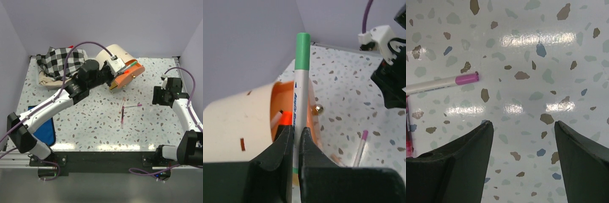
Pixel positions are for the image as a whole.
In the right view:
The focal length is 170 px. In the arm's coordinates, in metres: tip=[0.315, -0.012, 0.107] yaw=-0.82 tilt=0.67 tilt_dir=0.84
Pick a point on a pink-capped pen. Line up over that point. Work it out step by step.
Pink-capped pen: at (439, 83)
Spot straight below the gripper: (528, 102)
Gap right in the image ≈ -0.132 m
Gap up in the image ≈ 0.027 m
Image right, in the arm's axes = (cos(yaw), sin(yaw)) = (cos(-0.82), sin(-0.82)) = (0.682, -0.731)
Image up, in the arm's axes = (-sin(yaw), cos(yaw)) = (0.731, 0.682)
Move = gap right * image right + gap up * image up = -0.132 * (0.682, -0.731) + 0.027 * (0.731, 0.682) = (-0.070, 0.115) m
New position = tip + move = (0.315, -0.012) + (-0.070, 0.115) = (0.245, 0.103) m
Distance to move = sqrt((-0.070)^2 + 0.115^2) = 0.135 m
Lined up already (within 0.02 m)? 0.135 >= 0.02, so no
